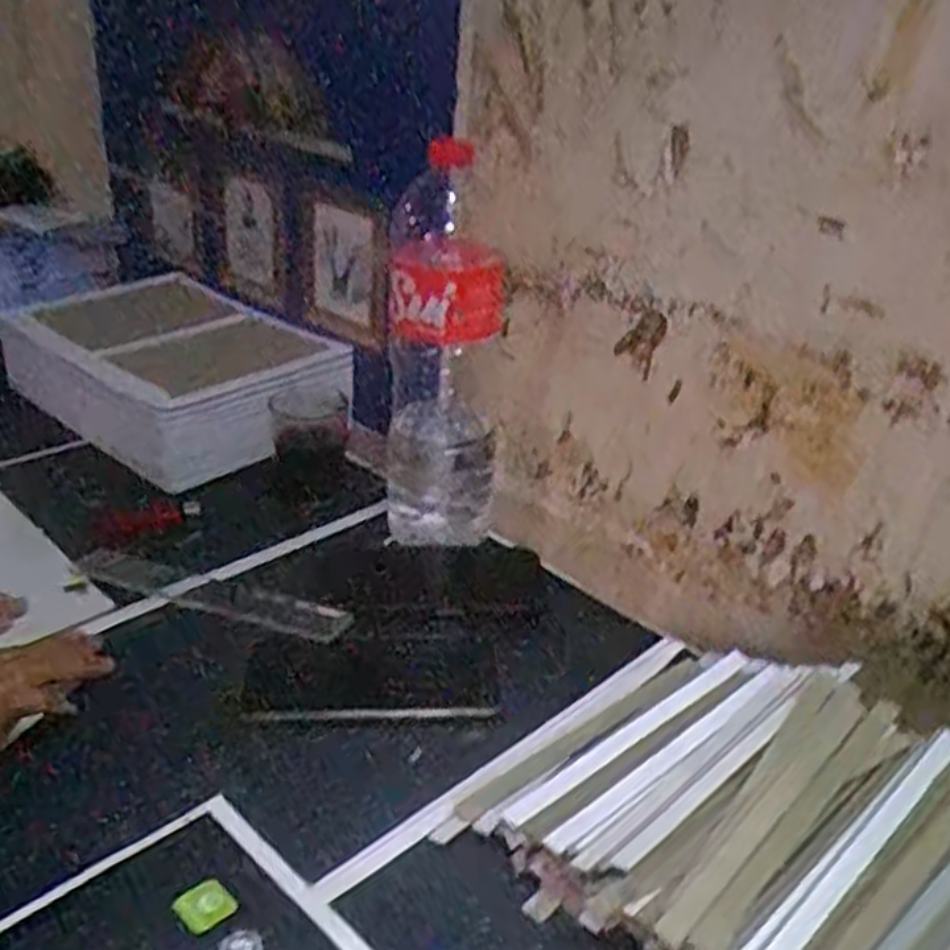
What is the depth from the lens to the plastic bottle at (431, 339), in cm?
74.6
